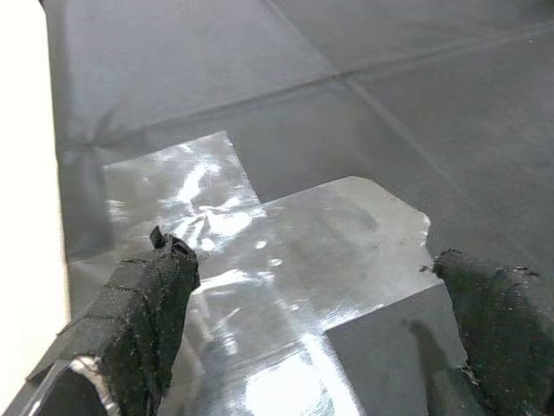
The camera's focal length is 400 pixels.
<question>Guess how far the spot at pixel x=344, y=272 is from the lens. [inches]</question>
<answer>6 inches.</answer>
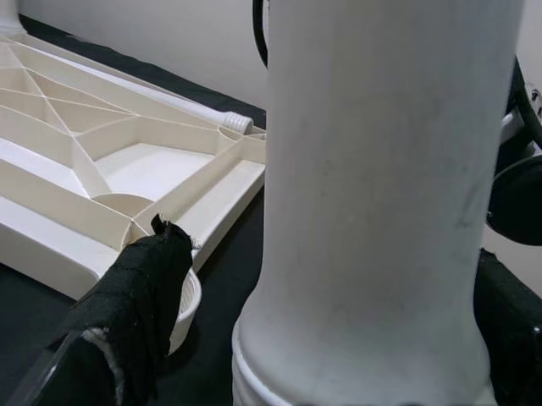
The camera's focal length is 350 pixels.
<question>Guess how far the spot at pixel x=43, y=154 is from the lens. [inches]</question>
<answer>12 inches.</answer>
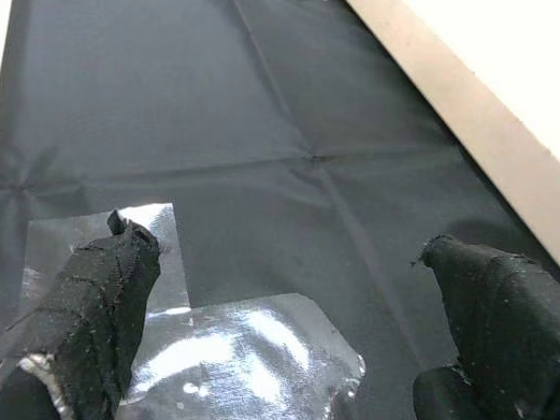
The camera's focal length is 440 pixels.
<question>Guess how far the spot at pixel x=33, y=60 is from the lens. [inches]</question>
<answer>10 inches.</answer>
